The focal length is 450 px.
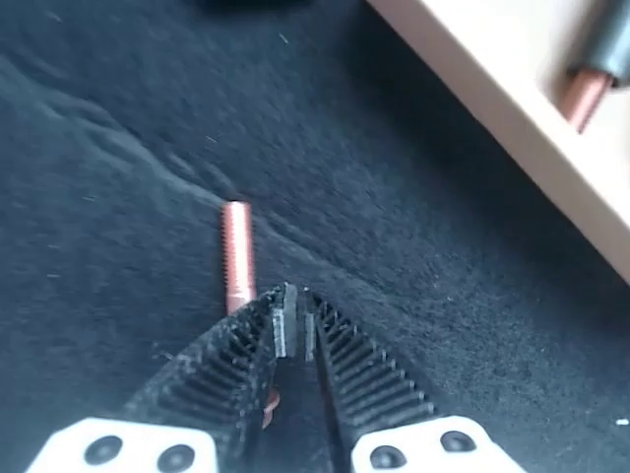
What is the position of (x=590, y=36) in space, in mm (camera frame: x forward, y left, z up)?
(126, -79, 54)

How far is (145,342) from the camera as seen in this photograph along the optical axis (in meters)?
0.163

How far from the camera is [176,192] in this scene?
0.153 meters

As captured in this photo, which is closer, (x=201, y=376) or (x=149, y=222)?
(x=201, y=376)

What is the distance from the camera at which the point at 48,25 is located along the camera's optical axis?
14.1 centimetres

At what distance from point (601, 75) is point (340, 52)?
2.96 inches

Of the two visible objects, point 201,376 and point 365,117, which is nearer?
point 201,376

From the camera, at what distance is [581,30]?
0.131 metres

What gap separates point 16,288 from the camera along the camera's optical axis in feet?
0.518

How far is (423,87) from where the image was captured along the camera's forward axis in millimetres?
140

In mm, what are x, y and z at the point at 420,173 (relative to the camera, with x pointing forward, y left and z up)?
(148, -36, 19)

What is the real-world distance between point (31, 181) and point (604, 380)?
0.213 meters

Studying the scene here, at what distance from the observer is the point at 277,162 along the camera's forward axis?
14.9 centimetres

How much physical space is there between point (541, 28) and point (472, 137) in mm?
36

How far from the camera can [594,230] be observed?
5.19 inches

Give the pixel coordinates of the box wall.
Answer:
[512, 118]

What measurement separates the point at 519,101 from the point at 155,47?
0.108 m

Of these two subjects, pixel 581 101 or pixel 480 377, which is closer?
pixel 581 101

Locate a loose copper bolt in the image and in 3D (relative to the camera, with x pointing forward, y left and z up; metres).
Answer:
[237, 254], at (0.147, 0.024, -0.008)
